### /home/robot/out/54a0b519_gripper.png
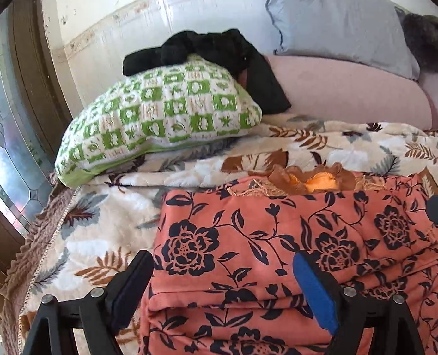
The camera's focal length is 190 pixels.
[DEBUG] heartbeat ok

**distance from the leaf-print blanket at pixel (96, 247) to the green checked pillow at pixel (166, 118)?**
273 millimetres

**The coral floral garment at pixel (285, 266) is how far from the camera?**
184 millimetres

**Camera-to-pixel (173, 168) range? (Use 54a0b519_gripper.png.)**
390 millimetres

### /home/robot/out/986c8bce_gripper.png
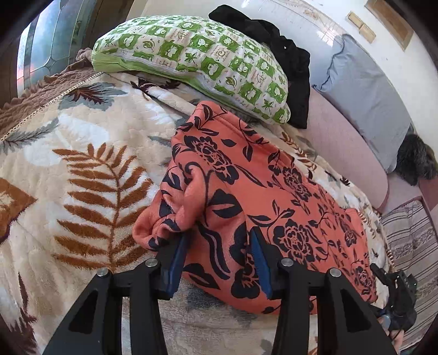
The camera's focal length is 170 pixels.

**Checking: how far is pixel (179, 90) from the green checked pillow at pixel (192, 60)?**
84 millimetres

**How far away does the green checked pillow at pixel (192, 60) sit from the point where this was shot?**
260 millimetres

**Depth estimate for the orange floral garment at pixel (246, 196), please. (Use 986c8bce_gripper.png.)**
187 millimetres

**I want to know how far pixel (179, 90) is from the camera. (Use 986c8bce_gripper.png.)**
330 millimetres

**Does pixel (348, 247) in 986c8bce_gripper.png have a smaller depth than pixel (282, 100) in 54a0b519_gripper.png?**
yes

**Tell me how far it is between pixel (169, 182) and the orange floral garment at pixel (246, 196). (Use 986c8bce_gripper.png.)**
99 millimetres

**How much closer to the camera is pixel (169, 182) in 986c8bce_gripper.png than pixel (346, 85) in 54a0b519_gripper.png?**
305 millimetres

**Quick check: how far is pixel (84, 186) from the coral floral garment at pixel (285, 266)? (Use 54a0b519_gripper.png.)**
498 millimetres

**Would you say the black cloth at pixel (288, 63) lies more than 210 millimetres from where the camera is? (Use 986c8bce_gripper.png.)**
yes

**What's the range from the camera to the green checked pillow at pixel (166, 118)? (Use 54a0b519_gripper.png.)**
360 millimetres

